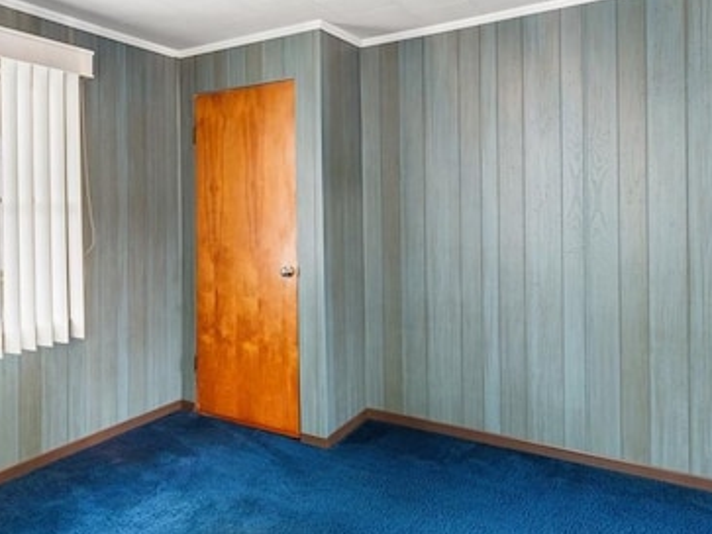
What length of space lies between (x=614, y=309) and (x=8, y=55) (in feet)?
10.9

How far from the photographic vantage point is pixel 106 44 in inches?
127

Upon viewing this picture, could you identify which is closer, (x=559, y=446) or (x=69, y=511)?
(x=69, y=511)

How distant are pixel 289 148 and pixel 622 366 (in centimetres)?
214

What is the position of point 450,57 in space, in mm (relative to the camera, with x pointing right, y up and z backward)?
(555, 1263, -3474)

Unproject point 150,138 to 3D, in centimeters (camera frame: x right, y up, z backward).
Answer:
(-135, 84, -359)

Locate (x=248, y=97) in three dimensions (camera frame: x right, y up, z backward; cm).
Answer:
(-69, 108, -352)

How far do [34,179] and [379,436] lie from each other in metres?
2.46

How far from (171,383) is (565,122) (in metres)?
2.93

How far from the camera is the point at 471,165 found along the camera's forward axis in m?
3.50

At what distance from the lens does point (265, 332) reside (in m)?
3.60

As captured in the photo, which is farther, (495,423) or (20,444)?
(495,423)

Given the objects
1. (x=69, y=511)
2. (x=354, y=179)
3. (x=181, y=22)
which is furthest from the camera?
(x=354, y=179)

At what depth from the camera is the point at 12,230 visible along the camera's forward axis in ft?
8.82

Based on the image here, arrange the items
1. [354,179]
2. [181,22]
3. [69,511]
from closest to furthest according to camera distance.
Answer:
[69,511] < [181,22] < [354,179]

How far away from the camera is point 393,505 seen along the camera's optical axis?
287cm

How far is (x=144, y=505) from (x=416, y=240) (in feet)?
6.94

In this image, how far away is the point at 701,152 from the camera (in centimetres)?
298

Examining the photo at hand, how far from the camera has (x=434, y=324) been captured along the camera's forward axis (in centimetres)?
371

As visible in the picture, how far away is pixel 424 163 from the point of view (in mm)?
3629

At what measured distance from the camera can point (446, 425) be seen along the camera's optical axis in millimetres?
3721

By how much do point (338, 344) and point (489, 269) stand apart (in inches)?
38.8

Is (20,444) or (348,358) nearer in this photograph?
(20,444)
